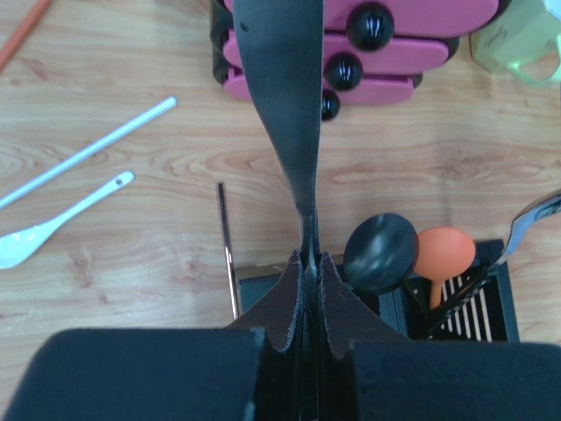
The real-world distance between the point at (18,279) and the point at (435,313) is approximately 34.5 cm.
The distance from the camera to the point at (505,75) is 42.5 cm.
Seen from the camera, the point at (422,85) lies at a depth of 40.8 cm.
